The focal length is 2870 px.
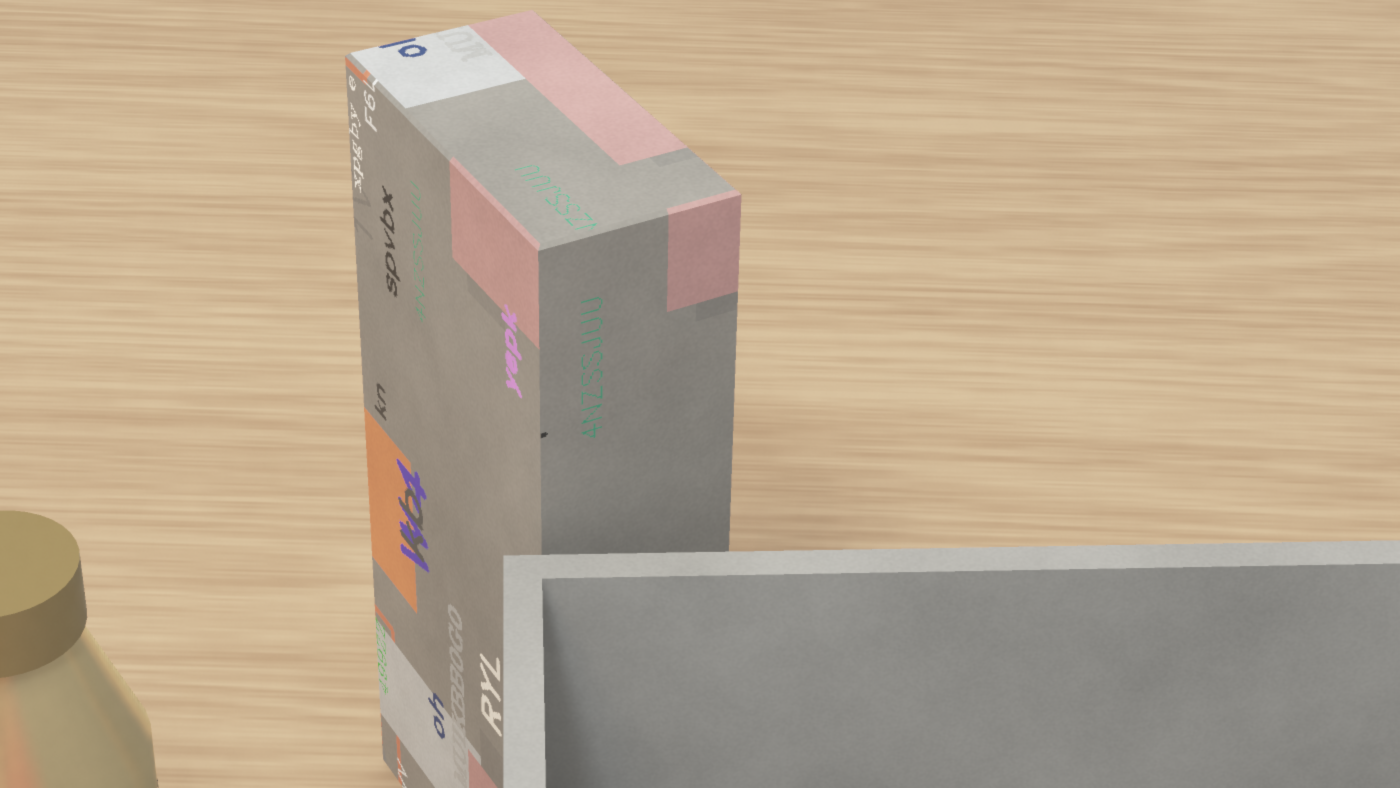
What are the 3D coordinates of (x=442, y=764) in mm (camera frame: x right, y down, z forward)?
(-55, 79, 613)

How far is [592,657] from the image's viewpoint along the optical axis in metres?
0.52

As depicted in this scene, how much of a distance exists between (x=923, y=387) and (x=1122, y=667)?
25.2cm

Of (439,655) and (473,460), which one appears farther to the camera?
(439,655)

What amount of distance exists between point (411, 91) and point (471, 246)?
3.7cm

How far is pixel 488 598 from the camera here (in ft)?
1.84

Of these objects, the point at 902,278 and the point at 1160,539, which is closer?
the point at 1160,539

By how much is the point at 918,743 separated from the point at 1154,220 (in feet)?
1.14

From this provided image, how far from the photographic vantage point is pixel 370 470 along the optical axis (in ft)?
1.98

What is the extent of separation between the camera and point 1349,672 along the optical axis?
1.761 ft

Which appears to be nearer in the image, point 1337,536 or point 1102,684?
point 1102,684

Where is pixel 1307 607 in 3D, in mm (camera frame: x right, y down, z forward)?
(112, 39, 527)

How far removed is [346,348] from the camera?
31.05 inches

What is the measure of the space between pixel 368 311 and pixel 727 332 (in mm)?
89

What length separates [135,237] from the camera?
834mm

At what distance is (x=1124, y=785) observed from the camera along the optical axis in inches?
21.65

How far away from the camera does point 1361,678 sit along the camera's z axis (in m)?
0.54

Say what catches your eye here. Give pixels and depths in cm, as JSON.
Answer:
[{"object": "box", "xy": [524, 353], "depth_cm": 50.9}]
